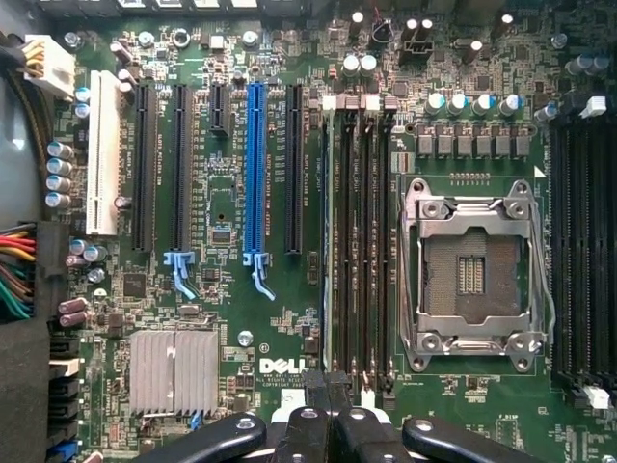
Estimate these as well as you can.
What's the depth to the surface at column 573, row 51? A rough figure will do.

21 cm

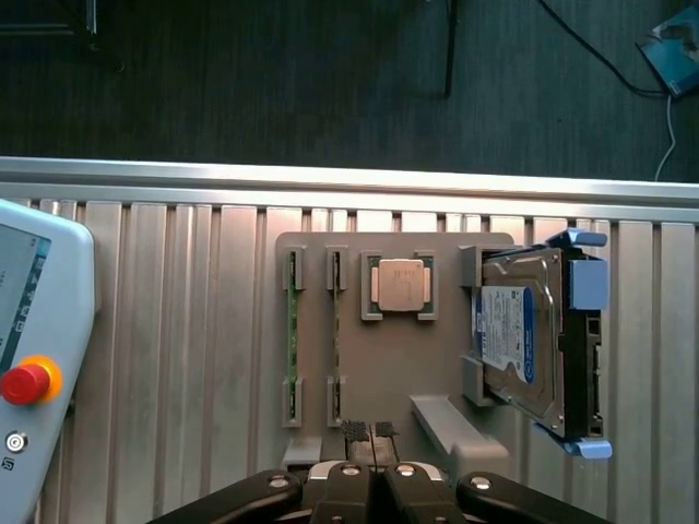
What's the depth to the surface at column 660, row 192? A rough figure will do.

39 cm

